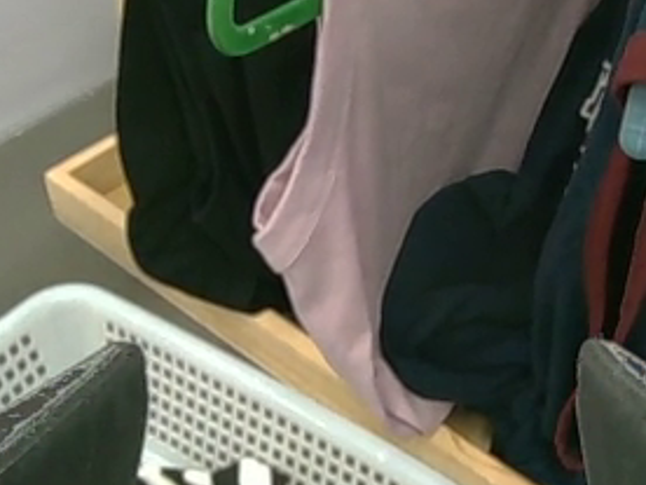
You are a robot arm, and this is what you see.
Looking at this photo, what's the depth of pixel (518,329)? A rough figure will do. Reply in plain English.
From the lens, pixel (518,329) is about 60cm away.

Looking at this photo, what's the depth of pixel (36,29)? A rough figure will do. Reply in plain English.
From the lens, pixel (36,29) is about 103cm away.

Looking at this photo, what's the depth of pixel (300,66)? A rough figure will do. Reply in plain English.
From the lens, pixel (300,66) is about 51cm away.

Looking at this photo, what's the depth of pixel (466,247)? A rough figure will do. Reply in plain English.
From the lens, pixel (466,247) is about 60cm away.

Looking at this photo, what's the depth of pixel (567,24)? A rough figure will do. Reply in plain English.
From the lens, pixel (567,24) is about 59cm away.

